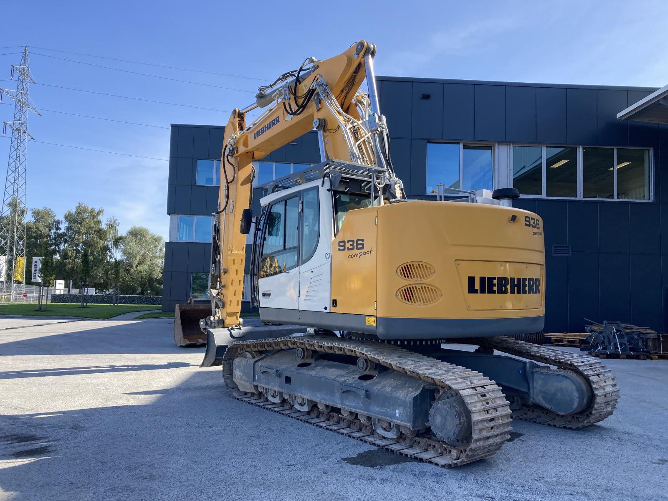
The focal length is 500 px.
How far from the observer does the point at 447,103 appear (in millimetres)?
16219

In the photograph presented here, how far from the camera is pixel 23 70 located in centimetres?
5641

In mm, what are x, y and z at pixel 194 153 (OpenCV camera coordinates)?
(-7841, -5490, 28000)

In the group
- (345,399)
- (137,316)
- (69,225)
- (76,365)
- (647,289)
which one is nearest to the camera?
(345,399)

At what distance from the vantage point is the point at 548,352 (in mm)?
6137

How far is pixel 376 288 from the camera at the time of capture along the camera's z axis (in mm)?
5051

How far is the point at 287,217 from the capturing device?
21.7 feet

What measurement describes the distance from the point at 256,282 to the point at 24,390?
14.0 ft

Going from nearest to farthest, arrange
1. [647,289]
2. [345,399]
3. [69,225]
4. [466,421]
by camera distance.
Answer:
[466,421], [345,399], [647,289], [69,225]

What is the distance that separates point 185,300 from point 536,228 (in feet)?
83.0

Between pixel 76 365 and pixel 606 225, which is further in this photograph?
pixel 606 225

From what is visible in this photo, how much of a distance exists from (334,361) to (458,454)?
2174mm

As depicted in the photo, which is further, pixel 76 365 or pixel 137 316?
pixel 137 316

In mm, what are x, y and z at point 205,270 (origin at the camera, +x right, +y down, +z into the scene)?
(-7326, 1128, 28281)

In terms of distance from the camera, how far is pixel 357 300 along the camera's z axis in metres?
5.28

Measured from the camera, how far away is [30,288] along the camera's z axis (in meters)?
58.6

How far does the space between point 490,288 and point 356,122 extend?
2.97m

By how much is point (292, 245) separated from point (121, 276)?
6478 cm

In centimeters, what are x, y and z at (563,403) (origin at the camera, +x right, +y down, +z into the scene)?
(259, 172, 559)

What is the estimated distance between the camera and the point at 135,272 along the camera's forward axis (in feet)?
218

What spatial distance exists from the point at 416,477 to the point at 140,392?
17.1 feet

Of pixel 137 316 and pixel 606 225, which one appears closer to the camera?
pixel 606 225

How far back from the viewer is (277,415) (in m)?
6.59
